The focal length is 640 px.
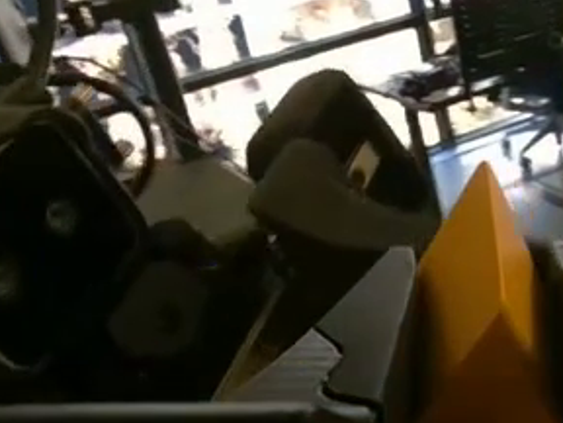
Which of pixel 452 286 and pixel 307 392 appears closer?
pixel 307 392

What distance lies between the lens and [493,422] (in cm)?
8.6

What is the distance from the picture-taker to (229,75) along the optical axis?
4028 millimetres

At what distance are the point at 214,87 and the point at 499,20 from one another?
85.33 inches

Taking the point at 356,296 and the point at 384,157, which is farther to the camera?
the point at 384,157

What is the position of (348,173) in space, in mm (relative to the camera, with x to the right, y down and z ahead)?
(21, -11, 191)

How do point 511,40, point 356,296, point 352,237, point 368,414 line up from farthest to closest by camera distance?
point 511,40 > point 352,237 > point 356,296 > point 368,414

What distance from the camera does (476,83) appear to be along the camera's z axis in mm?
2283

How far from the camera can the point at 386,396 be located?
66mm

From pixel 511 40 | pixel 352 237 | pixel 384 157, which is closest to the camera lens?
pixel 352 237

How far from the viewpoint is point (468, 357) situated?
83 mm

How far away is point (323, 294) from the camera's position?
0.175 m

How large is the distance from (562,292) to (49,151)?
0.135 meters

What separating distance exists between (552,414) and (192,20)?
4.068 metres

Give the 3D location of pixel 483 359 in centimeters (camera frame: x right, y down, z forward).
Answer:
(2.7, 2.0, 8.3)

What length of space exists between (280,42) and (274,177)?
398.9cm

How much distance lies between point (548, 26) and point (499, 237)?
2.510m

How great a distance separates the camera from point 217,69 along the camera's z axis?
13.195 ft

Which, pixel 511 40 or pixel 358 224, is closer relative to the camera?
pixel 358 224

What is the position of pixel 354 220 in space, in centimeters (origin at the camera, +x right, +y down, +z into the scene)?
(2.1, 0.2, 17.7)

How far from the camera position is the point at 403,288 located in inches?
3.48

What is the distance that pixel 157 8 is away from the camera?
4.021 feet

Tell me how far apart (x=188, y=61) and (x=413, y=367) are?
4.053m
